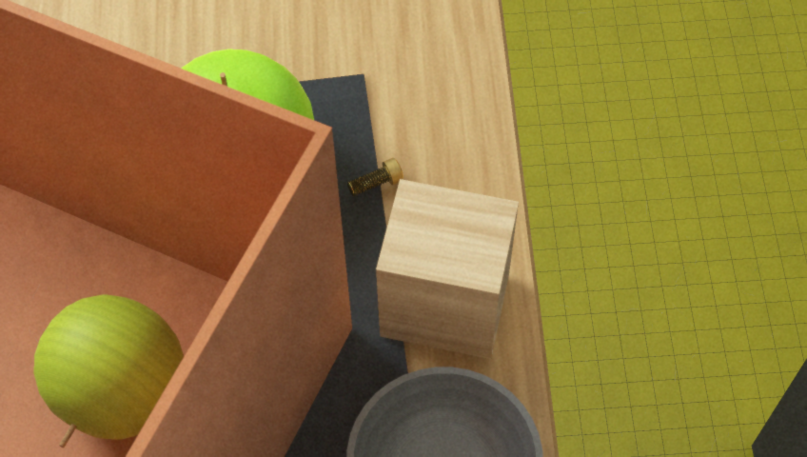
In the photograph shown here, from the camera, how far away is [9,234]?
0.650 metres

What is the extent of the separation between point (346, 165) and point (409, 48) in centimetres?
7.8

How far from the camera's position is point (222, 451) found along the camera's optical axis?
1.657 ft

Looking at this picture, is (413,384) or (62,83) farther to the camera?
(413,384)

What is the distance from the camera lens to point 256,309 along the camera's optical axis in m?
0.478

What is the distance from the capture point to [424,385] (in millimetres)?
592

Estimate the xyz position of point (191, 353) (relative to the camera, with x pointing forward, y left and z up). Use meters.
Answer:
(0.439, 0.068, -0.040)

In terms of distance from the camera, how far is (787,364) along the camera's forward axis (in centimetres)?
156.4

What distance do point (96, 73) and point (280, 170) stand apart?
3.09 inches

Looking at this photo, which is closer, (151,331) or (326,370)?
(151,331)

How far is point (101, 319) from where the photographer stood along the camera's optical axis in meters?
0.561

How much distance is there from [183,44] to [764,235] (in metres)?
1.090

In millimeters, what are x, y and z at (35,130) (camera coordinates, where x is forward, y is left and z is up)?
(589, 159, 42)

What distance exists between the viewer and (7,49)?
53.3cm

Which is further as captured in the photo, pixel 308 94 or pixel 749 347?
pixel 749 347

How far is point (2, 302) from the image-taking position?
63.3 centimetres

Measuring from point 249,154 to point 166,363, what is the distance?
0.349 feet

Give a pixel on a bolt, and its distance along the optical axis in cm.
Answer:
(377, 177), 65.6 cm
